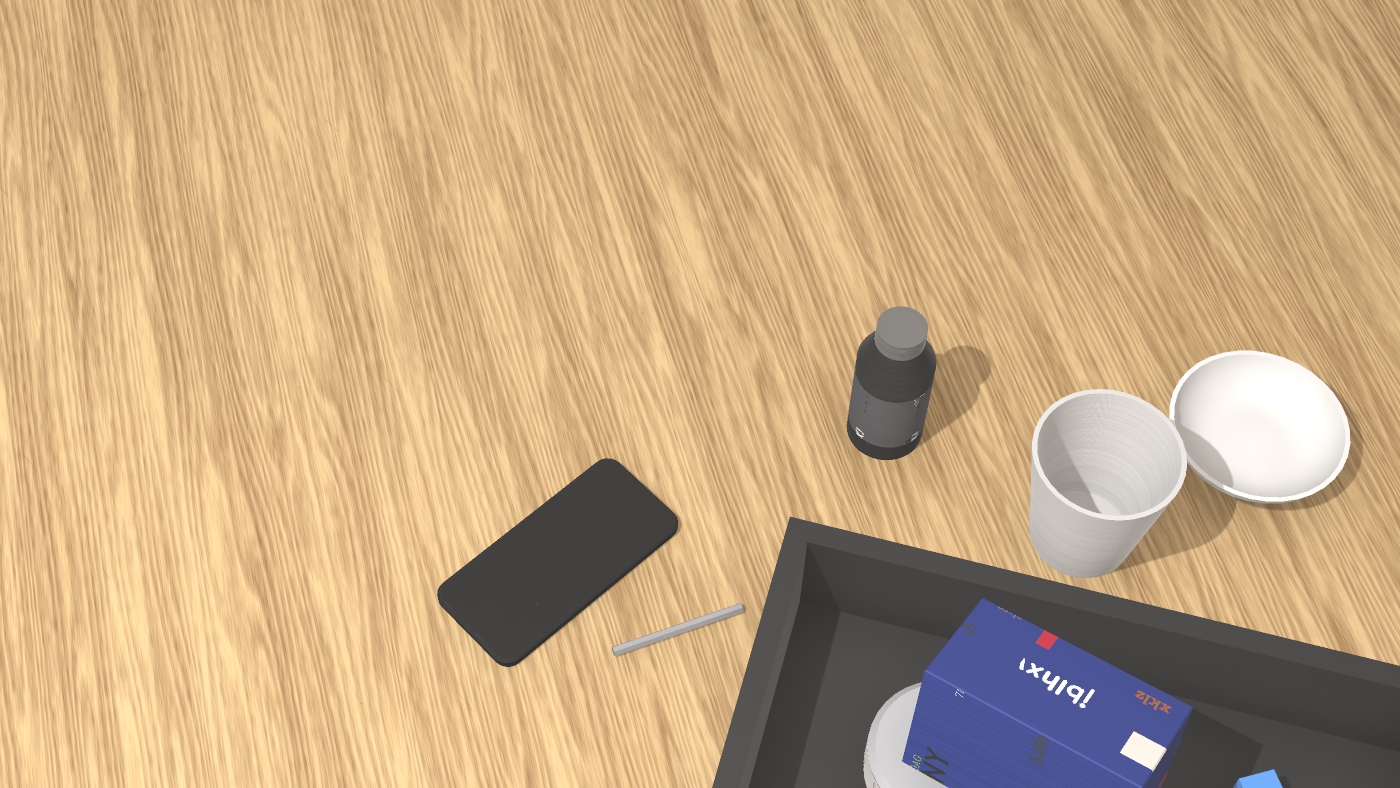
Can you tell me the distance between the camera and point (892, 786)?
1.043 metres

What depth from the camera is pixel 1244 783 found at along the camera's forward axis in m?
1.062

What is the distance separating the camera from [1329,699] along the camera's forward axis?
3.510 ft

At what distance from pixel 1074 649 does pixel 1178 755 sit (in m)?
0.137

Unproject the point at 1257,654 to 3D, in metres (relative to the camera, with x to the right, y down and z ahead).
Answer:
(0.304, 0.142, 1.051)

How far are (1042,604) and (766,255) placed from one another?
0.337m

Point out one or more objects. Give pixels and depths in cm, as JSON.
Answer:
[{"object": "bottle", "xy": [892, 386], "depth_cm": 113.7}, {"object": "bowl", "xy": [1260, 426], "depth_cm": 121.6}]

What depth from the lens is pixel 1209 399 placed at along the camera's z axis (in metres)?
1.222

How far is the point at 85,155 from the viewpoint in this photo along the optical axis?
1.328 metres

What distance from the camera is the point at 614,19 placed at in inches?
55.41

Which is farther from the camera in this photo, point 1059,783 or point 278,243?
point 278,243

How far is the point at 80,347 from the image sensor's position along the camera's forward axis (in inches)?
48.81

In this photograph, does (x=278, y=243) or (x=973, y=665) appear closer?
(x=973, y=665)

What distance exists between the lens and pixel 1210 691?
1.099 meters

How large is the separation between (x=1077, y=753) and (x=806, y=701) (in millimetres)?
199

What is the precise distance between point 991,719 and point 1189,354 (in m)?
0.375

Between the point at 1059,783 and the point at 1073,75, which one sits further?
the point at 1073,75

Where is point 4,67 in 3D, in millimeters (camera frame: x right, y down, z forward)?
(-494, -232, 1372)
